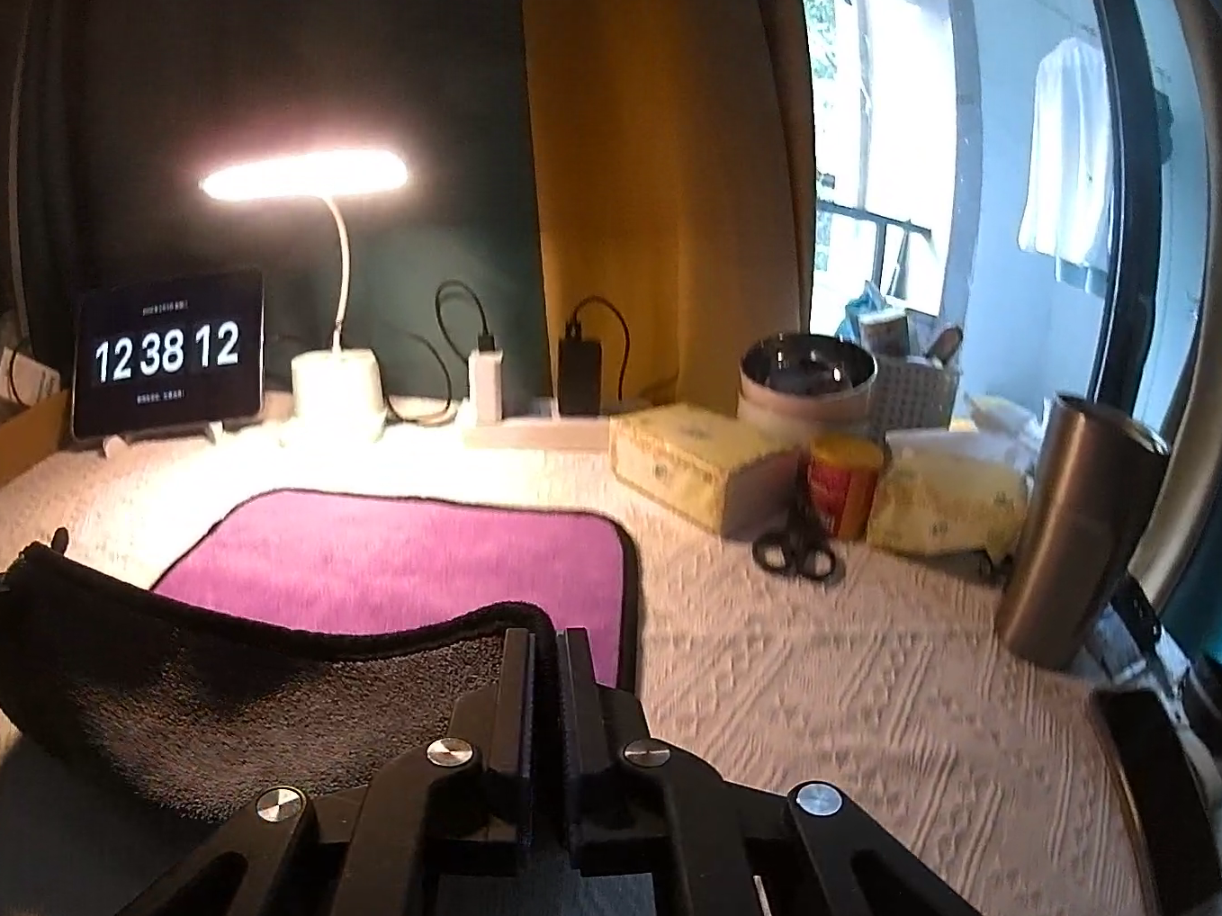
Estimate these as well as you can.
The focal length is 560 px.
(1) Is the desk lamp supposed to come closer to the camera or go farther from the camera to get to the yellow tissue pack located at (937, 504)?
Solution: Closer.
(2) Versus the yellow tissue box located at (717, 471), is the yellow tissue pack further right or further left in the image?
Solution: Right.
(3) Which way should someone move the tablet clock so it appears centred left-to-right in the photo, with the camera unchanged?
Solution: Right.
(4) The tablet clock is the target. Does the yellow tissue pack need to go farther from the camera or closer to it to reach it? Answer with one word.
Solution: Farther.
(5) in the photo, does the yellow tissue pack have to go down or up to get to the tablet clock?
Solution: Up.
